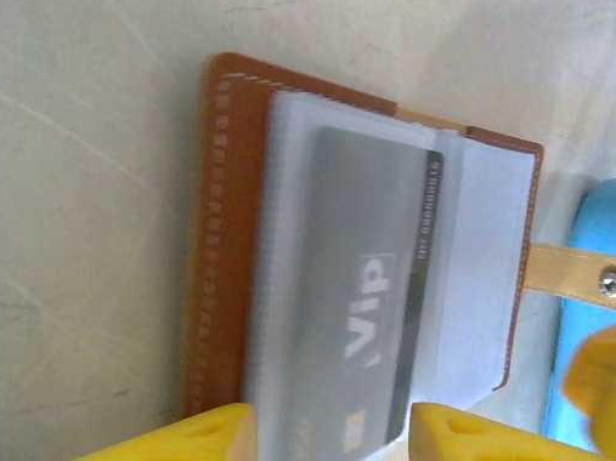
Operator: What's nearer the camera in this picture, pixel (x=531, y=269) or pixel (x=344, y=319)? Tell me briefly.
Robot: Pixel (x=344, y=319) is closer to the camera.
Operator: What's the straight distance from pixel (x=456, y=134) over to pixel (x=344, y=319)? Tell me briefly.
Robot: Close to 6.5 cm.
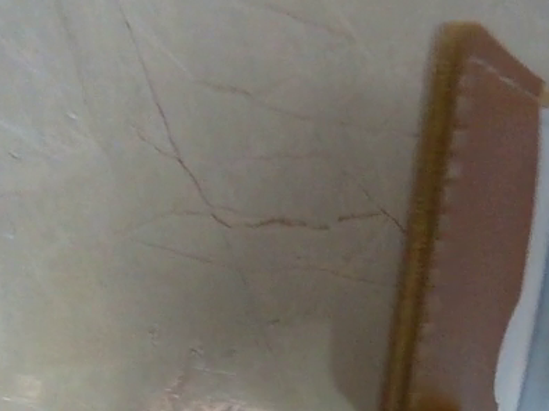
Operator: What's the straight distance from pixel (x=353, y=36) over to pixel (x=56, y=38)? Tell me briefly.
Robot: Close to 5.8 cm.
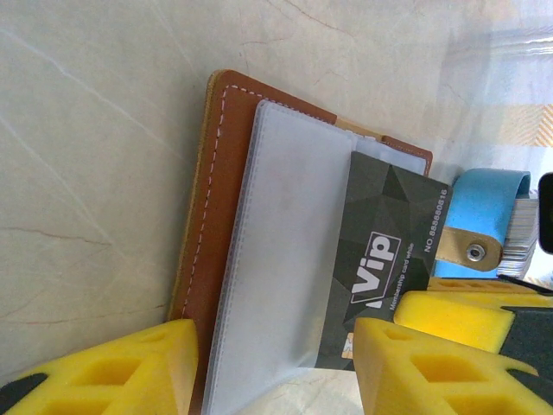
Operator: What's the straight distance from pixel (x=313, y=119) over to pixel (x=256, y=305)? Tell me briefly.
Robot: Close to 6.0 cm.
